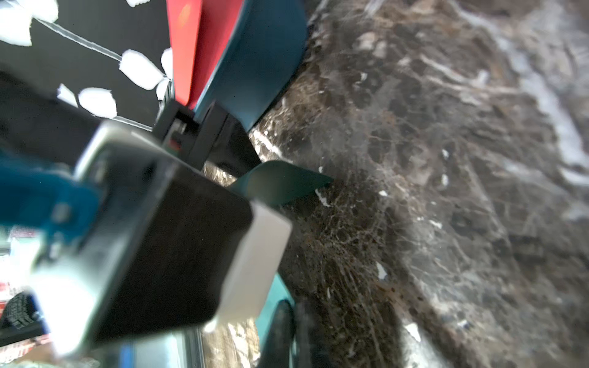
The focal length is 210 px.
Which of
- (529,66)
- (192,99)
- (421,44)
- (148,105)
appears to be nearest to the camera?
(529,66)

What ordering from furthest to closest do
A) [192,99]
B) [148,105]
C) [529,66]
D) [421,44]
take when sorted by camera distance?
[148,105]
[192,99]
[421,44]
[529,66]

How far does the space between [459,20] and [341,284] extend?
0.148m

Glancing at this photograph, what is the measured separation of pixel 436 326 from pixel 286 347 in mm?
76

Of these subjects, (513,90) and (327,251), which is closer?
(513,90)

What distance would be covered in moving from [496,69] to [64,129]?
19.1cm

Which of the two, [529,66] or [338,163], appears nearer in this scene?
[529,66]

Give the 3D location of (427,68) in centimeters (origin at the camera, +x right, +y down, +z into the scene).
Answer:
(7.3, -6.0, 11.0)

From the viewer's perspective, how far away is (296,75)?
189 mm

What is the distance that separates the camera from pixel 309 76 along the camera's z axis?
175 millimetres

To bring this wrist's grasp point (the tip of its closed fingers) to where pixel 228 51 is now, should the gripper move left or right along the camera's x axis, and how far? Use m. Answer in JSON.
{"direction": "left", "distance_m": 0.045}

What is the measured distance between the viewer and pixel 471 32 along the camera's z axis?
0.098m

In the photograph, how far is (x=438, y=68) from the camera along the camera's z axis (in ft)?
0.350

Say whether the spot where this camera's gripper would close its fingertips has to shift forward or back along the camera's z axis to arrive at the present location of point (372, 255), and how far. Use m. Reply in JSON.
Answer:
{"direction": "forward", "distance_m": 0.025}

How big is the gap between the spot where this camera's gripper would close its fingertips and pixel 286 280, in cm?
7.6

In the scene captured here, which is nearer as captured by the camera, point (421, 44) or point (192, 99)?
point (421, 44)

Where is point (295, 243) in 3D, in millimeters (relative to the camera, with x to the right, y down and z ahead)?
(3, 41, 166)

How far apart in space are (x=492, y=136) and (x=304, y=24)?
151mm

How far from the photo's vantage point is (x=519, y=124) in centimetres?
8.3

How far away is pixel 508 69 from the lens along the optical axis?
8.8cm

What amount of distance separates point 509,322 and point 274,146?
180 millimetres

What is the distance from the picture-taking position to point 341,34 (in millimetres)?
156

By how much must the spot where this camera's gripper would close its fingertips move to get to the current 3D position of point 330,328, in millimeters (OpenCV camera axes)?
(25, 34, 39)

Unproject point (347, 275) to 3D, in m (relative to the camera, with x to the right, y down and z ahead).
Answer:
(0.035, 0.051, 0.130)

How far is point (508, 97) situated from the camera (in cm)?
8.7

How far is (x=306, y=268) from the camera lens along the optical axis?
0.154m

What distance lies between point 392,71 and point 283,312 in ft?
0.444
